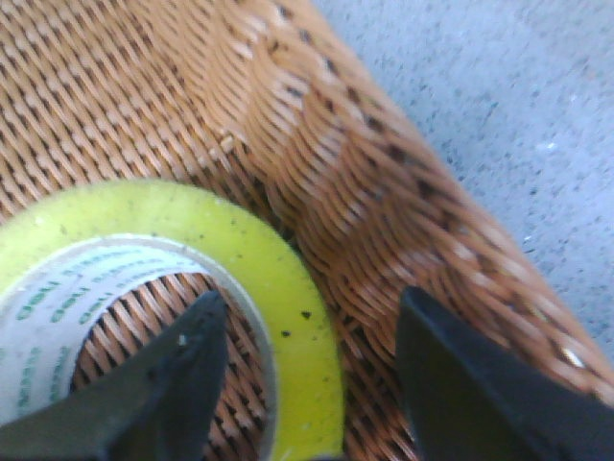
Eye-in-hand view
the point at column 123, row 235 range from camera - 12 centimeters
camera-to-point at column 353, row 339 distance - 16 centimeters
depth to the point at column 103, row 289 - 15 centimeters
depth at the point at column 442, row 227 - 12 centimeters
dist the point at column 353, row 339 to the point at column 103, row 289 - 8 centimeters
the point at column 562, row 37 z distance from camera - 20 centimeters
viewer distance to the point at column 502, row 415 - 6 centimeters
